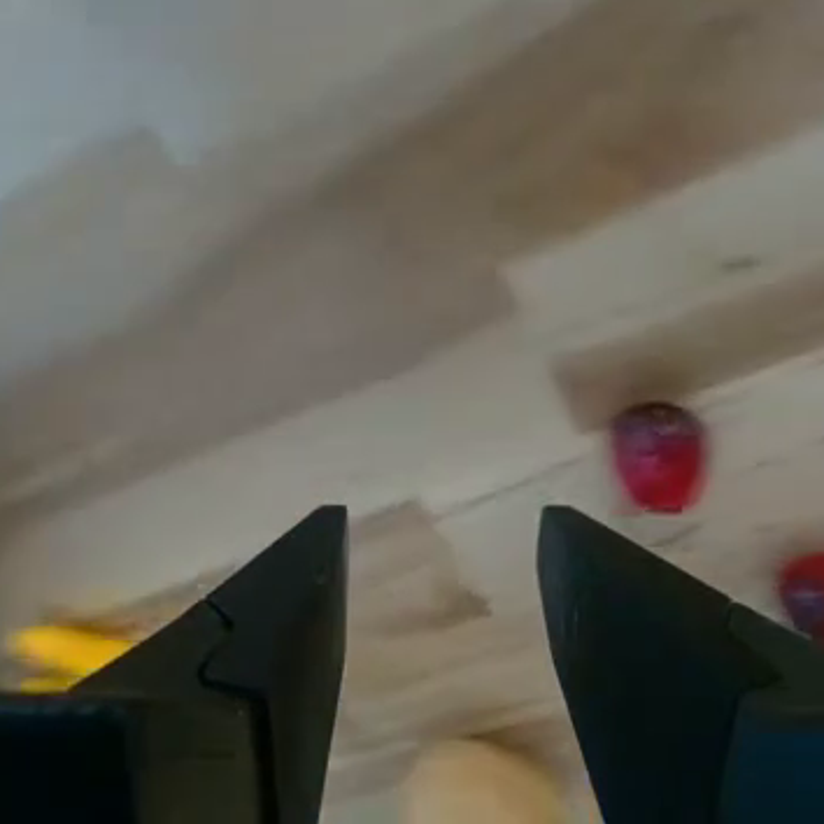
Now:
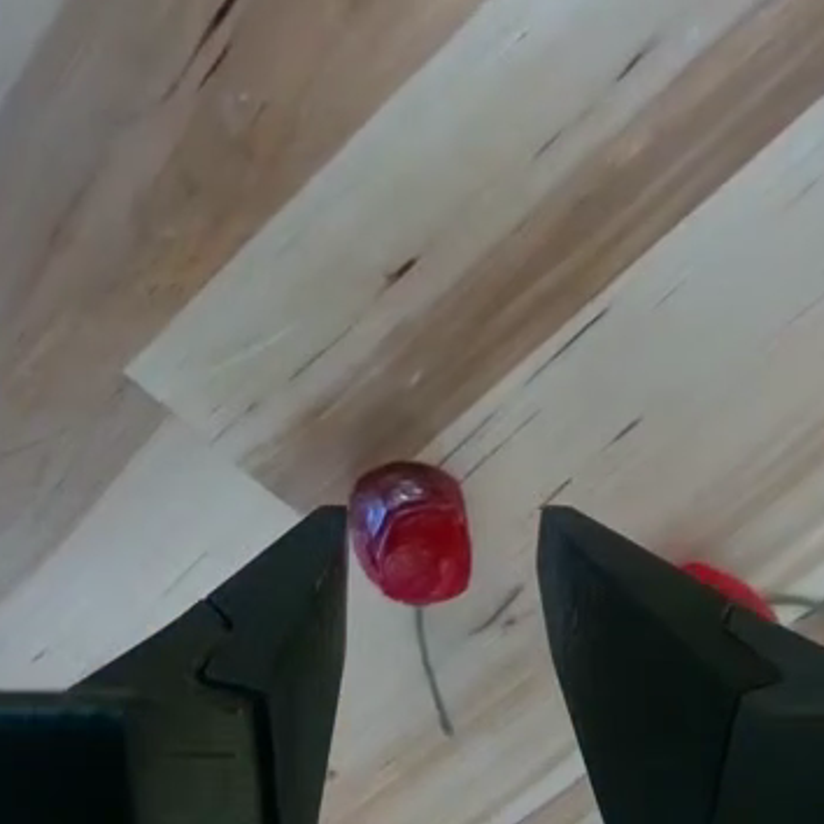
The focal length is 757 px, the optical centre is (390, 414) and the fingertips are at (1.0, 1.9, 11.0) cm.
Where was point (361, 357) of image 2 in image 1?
[678, 317]
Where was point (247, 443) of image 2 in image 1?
[563, 351]
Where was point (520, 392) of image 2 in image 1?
[778, 380]
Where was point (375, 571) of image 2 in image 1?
[636, 476]
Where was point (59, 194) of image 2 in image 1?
[526, 124]
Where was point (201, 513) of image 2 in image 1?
[502, 390]
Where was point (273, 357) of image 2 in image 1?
[612, 296]
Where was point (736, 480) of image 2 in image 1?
out of view
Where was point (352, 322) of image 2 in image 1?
[680, 291]
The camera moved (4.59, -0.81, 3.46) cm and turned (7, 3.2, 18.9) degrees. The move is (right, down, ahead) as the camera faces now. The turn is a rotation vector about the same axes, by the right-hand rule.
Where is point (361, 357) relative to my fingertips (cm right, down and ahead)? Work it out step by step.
In image 1: (678, 317)
Lens distortion: small
Corrected for the turn = (678, 317) rotated by (-7, -3.2, -18.9) degrees = (597, 331)
Shift in x = 597 - 361 = 236 px
Pixels from centre = 597 - 390 = 207 px
Depth = (focal length · move right - pixels from centre · move ahead) / shift = (757 · 4.59 - 207 · 3.46) / 236 = (3474.63 - 716.22) / 236 = 2758.41 / 236 = 11.7 cm
Right of the camera = (x - centre x) · depth / focal length = (361 - 390) · 11.7 / 757 = -0.4 cm
Down from the camera = (y - centre y) · depth / focal length = (357 - 414) · 11.7 / 757 = -0.9 cm
Offset = (right, down, depth) - fingertips = (-0.4, -0.9, 11.7) - (1.0, 1.9, 11.0) = (-1.4, -2.8, 0.7) cm
Between the fingers? no
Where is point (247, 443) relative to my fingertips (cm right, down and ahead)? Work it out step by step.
In image 1: (563, 351)
Lens distortion: small
Corrected for the turn = (563, 351) rotated by (-7, -3.2, -18.9) degrees = (505, 397)
Shift in x = 505 - 247 = 258 px
Pixels from centre = 505 - 390 = 115 px
Depth = (focal length · move right - pixels from centre · move ahead) / shift = (757 · 4.59 - 115 · 3.46) / 258 = (3474.63 - 397.9) / 258 = 3076.73 / 258 = 11.9 cm
Right of the camera = (x - centre x) · depth / focal length = (247 - 390) · 11.9 / 757 = -2.2 cm
Down from the camera = (y - centre y) · depth / focal length = (443 - 414) · 11.9 / 757 = 0.5 cm
Offset = (right, down, depth) - fingertips = (-2.2, 0.5, 11.9) - (1.0, 1.9, 11.0) = (-3.2, -1.4, 0.9) cm
Between the fingers? maybe
